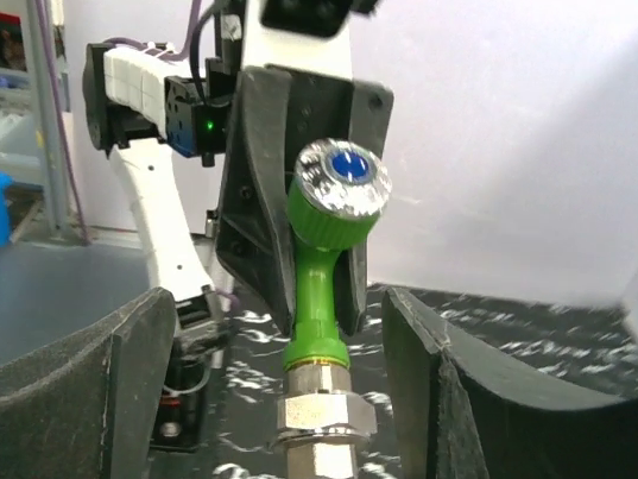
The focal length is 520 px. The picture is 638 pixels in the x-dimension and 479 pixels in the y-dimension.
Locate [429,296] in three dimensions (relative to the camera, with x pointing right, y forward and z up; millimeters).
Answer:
(191, 903, -99)

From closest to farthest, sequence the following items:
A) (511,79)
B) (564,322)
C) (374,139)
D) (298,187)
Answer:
(298,187) → (374,139) → (511,79) → (564,322)

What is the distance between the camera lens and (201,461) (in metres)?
0.576

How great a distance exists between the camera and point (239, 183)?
0.829ft

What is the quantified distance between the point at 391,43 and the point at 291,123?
532 millimetres

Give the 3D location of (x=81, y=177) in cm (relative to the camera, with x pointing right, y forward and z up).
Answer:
(-38.1, 80.9, 9.9)

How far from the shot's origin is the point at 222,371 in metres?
0.683

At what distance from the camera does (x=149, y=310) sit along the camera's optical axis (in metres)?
0.124

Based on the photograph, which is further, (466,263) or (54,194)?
(466,263)

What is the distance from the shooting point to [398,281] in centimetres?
92.6

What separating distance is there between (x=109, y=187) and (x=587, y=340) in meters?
0.837

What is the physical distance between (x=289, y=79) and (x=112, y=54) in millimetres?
355

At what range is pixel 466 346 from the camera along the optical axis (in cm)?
9.8

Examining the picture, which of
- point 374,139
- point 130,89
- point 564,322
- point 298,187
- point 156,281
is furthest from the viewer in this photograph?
point 564,322

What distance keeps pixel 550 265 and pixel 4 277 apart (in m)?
0.919

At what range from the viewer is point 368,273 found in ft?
3.052

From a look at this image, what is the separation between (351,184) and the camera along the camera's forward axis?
0.194 meters

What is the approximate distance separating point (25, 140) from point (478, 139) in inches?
34.15

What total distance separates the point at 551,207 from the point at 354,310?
76.5cm

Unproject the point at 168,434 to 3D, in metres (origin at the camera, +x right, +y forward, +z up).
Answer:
(-0.174, 0.585, -0.224)

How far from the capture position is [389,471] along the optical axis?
0.611 meters

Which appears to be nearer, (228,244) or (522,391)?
(522,391)

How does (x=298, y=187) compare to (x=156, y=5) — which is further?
(x=156, y=5)
